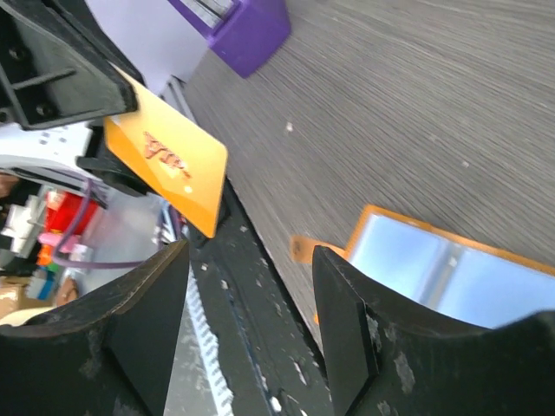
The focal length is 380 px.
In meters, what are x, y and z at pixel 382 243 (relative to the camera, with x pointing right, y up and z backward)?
(0.075, -0.026, -0.274)

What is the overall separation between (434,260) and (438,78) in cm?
14.4

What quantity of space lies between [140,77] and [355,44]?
272mm

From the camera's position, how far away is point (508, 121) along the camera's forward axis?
249 millimetres

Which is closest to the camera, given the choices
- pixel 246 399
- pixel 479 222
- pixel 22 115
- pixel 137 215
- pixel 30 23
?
pixel 30 23

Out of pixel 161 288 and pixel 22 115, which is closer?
pixel 161 288

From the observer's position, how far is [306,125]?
0.390 m

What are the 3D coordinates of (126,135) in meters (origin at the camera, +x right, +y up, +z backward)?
(-0.074, 0.035, -0.179)

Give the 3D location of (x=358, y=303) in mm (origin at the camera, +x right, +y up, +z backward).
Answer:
(18, -22, -87)

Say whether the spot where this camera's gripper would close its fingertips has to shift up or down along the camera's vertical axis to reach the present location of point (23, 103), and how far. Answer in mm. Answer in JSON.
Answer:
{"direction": "up", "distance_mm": 73}

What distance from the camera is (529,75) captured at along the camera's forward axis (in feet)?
0.818

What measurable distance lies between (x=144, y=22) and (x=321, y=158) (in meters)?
0.481

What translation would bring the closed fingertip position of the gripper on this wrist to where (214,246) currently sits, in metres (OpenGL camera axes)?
(-0.063, -0.028, -0.291)

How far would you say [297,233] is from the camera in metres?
0.354

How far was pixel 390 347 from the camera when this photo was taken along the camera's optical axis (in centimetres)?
6.5

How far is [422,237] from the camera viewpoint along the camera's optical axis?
25.6 centimetres

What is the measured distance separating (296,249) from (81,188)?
608mm

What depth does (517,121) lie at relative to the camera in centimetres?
24.6

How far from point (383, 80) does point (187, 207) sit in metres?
0.239

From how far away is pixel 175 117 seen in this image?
0.501ft

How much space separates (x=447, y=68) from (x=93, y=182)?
71.4 cm

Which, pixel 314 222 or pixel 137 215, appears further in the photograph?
pixel 137 215

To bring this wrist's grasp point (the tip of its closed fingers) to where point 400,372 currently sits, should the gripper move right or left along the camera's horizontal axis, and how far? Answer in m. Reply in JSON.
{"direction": "right", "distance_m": 0.032}

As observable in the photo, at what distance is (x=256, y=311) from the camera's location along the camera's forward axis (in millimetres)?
361

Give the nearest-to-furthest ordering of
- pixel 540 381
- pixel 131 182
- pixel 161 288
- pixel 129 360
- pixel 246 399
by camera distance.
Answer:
1. pixel 540 381
2. pixel 129 360
3. pixel 161 288
4. pixel 246 399
5. pixel 131 182

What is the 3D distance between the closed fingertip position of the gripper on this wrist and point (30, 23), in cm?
14.2

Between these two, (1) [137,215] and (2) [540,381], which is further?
(1) [137,215]
